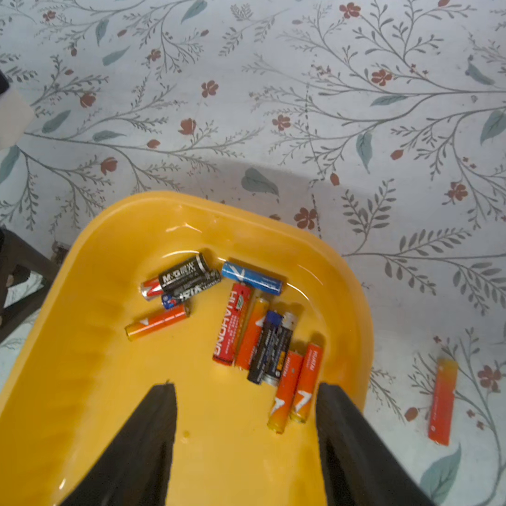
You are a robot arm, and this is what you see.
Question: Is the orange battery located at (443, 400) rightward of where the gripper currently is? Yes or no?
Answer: yes

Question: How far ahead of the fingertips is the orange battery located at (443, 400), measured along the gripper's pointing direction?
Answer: 6 cm from the fingertips.

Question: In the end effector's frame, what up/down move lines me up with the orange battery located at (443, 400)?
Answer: You'd move 8 cm down.

